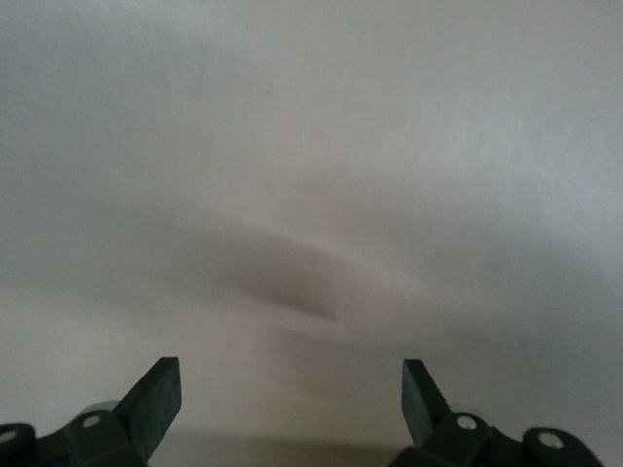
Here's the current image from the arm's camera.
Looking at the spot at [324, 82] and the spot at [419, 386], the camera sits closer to the spot at [419, 386].
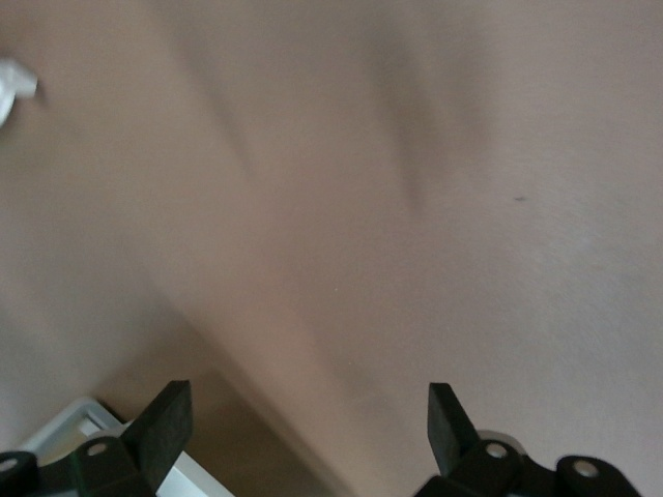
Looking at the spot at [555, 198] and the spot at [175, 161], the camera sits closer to the spot at [555, 198].
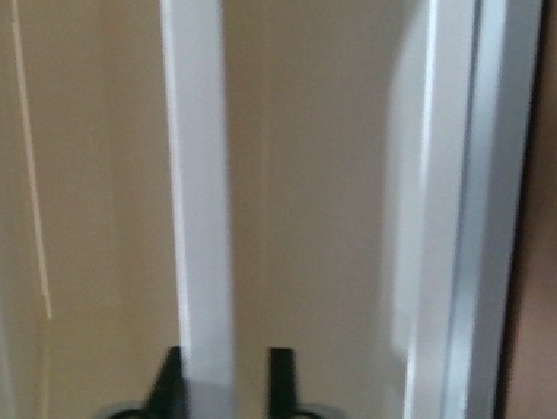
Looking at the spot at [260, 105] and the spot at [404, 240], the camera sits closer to the spot at [404, 240].
